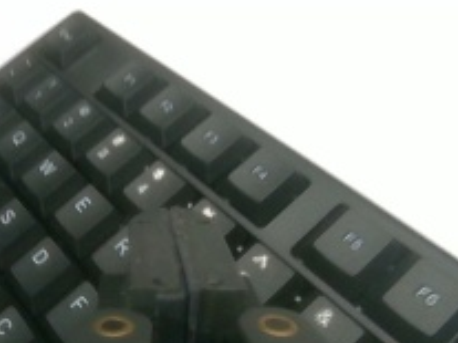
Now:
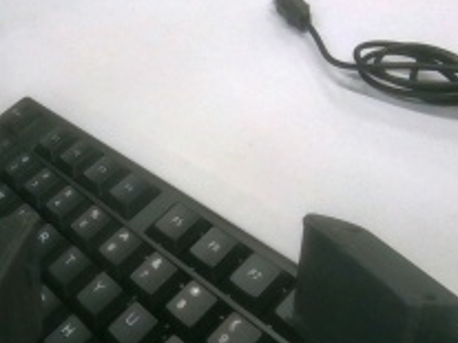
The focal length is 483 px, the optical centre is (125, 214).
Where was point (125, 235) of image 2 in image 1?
[262, 258]
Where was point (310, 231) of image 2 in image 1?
on the gripper
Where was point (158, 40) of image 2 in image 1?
out of view
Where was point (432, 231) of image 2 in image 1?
out of view
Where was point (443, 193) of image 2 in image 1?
out of view
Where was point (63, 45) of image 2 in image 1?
out of view
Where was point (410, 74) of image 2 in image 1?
out of view
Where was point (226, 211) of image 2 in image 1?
[398, 211]
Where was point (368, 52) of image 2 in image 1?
out of view
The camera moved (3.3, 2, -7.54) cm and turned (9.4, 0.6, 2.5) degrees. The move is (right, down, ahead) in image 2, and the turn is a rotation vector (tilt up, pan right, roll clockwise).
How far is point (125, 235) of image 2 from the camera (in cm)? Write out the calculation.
Match in image 1: (262, 258)
Lens distortion: small
Without the rotation = (262, 258) rotated by (-9.4, -0.6, -2.5) degrees = (264, 333)
Disparity in x = 264 − 125 = 139 px
Pixels from centre = 264 − 125 = 139 px
Depth = (focal length × move right − pixels from centre × move ahead) / disparity = (483 × 3.3 − 139 × (-7.54)) / 139 = (1593.9 − (-1048.06)) / 139 = 2641.96 / 139 = 19.0 cm
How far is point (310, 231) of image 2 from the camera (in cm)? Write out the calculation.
Match in image 1: it moves with the camera, so can't triangulate
Depth ≈ 9.3 cm
